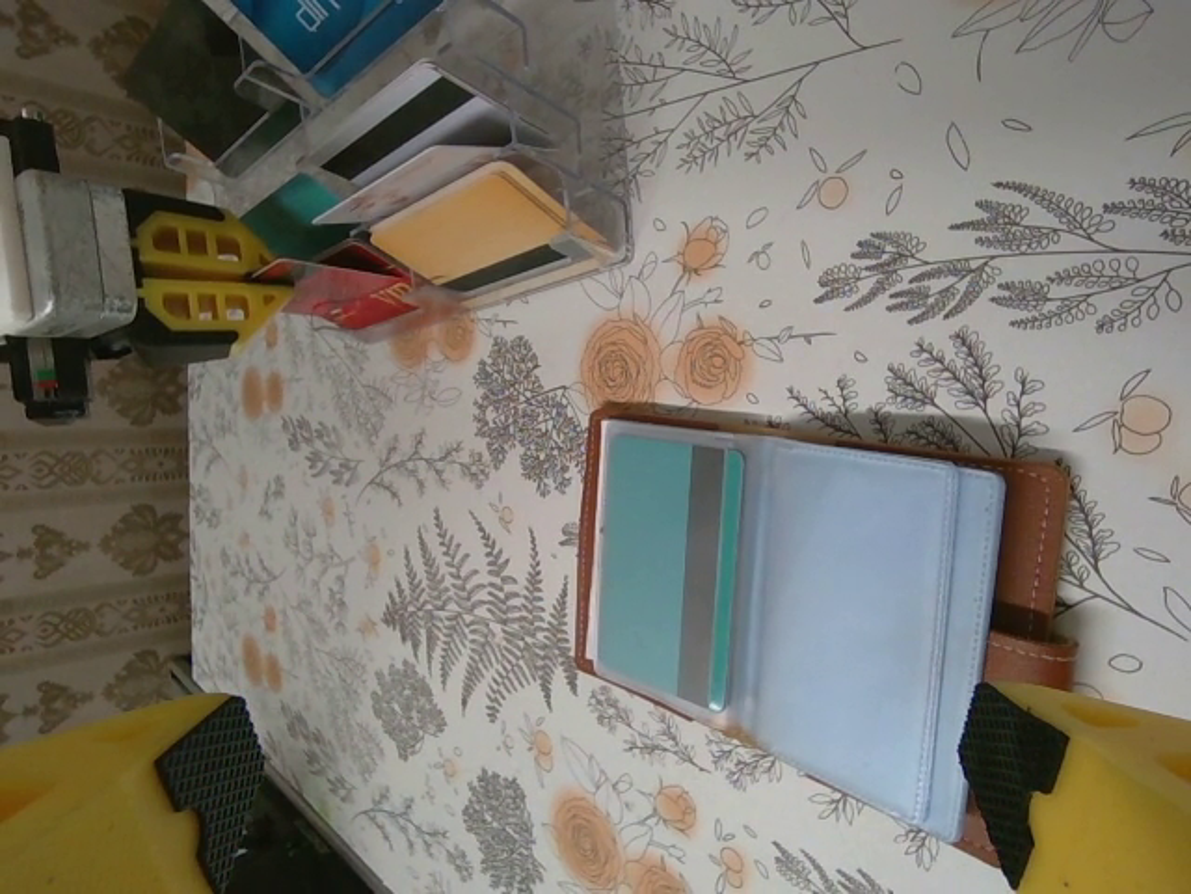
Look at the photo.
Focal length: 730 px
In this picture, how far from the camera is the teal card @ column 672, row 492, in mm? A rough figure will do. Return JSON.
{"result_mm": 245}
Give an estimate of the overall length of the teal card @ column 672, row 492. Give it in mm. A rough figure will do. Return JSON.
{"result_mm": 87}
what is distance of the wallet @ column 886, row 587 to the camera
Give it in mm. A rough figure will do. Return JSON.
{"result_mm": 193}
